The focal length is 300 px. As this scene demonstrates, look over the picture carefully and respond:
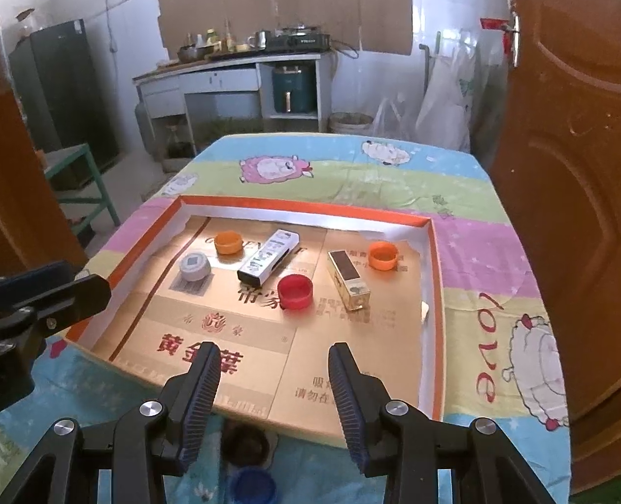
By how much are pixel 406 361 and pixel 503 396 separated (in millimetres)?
92

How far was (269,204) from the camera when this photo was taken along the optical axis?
13.32 inches

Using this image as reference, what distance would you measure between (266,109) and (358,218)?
1.54 meters

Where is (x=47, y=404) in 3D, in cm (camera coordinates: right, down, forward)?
(-23.3, 13.5, 16.9)

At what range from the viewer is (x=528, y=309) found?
250 millimetres

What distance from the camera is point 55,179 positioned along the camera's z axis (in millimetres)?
1850

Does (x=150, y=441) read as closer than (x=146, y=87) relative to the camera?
Yes

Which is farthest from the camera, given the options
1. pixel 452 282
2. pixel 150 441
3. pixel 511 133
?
pixel 511 133

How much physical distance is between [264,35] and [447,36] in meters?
1.18

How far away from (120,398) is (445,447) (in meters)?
0.24

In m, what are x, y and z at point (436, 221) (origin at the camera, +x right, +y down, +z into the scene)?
(0.159, -0.039, 0.357)

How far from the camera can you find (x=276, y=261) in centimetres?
28.7

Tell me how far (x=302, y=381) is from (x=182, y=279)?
0.16 meters

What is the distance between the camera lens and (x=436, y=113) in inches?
47.97

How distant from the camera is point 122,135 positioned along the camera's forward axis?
2349mm

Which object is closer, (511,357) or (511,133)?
(511,357)

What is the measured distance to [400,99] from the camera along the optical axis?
4.277 feet

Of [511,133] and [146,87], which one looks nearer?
[511,133]

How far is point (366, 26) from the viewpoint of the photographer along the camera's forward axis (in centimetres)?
152.7

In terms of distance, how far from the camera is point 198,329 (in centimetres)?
24.1

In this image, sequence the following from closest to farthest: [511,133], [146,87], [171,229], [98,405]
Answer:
1. [98,405]
2. [171,229]
3. [511,133]
4. [146,87]

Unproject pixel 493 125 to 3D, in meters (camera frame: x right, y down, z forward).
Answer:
(0.926, -0.637, 1.231)

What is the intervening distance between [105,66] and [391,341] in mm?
3042
